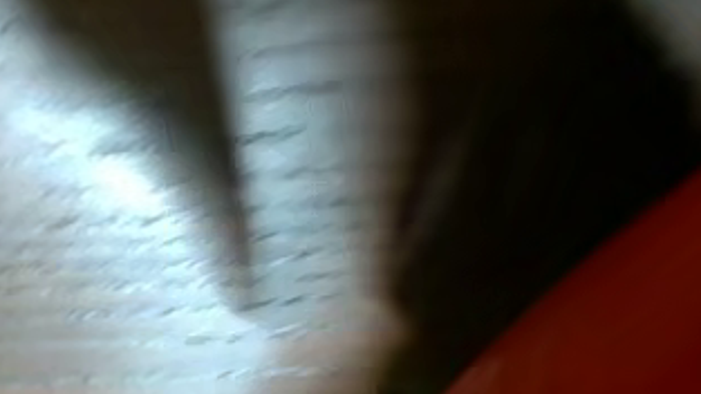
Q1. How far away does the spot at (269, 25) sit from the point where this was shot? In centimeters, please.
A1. 7.2cm

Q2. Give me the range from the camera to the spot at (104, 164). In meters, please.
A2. 0.080m

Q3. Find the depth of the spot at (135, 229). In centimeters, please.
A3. 8.8cm

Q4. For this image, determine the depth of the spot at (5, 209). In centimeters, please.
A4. 8.3cm

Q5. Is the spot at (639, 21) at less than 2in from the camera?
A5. No

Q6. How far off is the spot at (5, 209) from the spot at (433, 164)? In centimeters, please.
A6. 5.1cm

